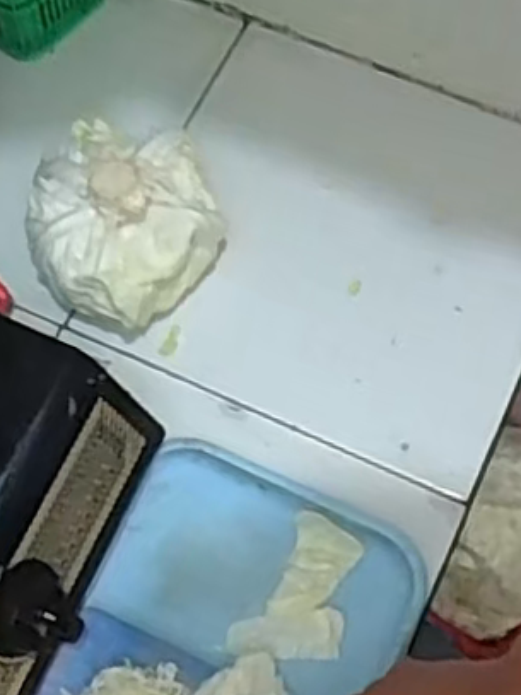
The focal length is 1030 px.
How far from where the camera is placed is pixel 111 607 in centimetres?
63.1

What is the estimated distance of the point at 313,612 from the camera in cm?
62.5

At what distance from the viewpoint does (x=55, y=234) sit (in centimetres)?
68.4

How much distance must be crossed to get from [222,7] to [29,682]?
1.777ft

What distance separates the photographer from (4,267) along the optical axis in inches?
30.87

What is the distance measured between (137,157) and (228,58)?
0.652ft

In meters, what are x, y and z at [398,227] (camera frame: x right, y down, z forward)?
(0.101, -0.087, 0.764)

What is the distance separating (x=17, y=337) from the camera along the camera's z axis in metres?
0.596

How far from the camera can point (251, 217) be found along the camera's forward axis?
77.7cm

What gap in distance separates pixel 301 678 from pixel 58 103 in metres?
0.537

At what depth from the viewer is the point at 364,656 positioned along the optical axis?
620mm

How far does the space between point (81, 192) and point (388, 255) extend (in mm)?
225

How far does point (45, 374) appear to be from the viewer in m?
0.588

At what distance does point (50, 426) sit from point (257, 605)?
17.5 centimetres

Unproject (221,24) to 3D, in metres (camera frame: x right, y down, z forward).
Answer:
(-0.032, -0.258, 0.849)

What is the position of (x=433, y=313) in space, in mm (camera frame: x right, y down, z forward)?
(124, -24, 745)

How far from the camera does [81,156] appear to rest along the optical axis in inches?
28.17

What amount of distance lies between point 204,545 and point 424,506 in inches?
5.81
